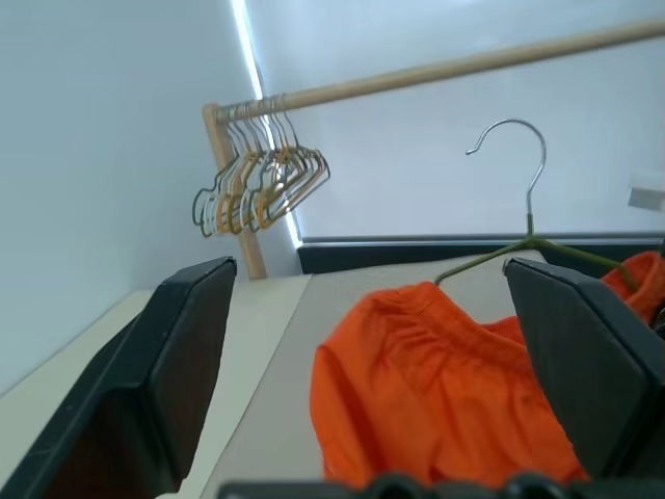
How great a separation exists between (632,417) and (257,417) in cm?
43.6

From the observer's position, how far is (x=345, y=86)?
0.704 meters

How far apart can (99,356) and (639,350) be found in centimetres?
8.7

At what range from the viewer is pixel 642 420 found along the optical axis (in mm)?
63

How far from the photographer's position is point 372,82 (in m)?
0.696

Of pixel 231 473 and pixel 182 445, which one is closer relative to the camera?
pixel 182 445

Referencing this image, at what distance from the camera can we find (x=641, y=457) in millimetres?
64

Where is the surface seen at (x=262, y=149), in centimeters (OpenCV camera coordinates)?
(-13.1, -19.1, 78.6)

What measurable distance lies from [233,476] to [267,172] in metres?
0.531

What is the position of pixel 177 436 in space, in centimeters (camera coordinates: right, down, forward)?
(-2.7, 3.3, 7.0)

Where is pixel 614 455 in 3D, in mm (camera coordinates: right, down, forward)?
(47, 35, 67)

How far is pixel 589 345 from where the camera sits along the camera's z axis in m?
0.073

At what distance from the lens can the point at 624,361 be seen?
65 millimetres

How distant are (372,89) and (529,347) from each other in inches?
26.61

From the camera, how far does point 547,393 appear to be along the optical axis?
0.292 feet

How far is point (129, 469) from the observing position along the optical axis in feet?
0.215

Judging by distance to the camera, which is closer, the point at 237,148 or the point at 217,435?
the point at 217,435

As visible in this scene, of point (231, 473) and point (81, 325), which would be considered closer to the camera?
point (231, 473)

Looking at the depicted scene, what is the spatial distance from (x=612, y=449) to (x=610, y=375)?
0.48 inches

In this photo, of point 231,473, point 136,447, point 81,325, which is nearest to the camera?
point 136,447

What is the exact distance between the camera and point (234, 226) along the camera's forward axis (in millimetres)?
686

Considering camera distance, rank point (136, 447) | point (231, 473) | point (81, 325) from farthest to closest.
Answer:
point (81, 325)
point (231, 473)
point (136, 447)
